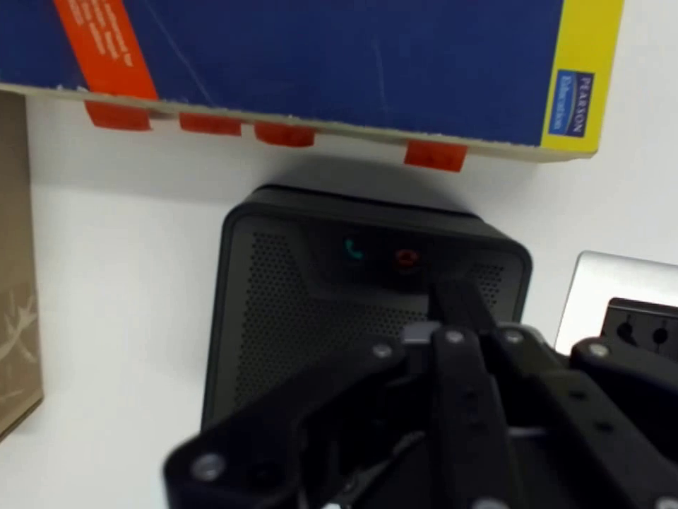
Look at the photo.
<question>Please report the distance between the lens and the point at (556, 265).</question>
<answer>It's 26.8 centimeters away.</answer>
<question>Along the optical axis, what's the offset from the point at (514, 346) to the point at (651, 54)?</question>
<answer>About 12.6 centimeters further away.</answer>
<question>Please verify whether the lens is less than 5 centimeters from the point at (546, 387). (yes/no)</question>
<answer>No</answer>
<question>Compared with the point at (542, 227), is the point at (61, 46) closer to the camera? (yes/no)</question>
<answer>Yes</answer>
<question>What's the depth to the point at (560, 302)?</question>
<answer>27.3 centimeters, roughly.</answer>
